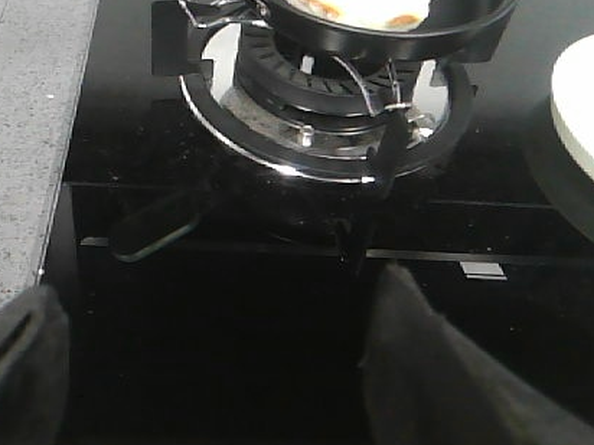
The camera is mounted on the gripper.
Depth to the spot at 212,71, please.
40.9 centimeters
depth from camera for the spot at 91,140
37.8 centimeters
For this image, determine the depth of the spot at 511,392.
8.8 centimeters
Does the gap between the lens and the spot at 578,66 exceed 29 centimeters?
yes
